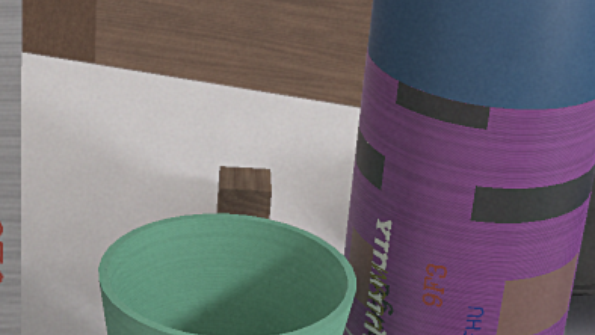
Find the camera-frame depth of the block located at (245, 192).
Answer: Approx. 68.1 centimetres.
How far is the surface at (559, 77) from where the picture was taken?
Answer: Approx. 45.9 centimetres.
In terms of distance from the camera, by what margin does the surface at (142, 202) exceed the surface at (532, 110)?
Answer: Approx. 25.3 centimetres.
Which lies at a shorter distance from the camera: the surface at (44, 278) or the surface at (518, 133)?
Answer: The surface at (518, 133).
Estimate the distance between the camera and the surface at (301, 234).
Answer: Approx. 51.7 centimetres.
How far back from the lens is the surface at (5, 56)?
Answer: Approx. 39.7 centimetres.
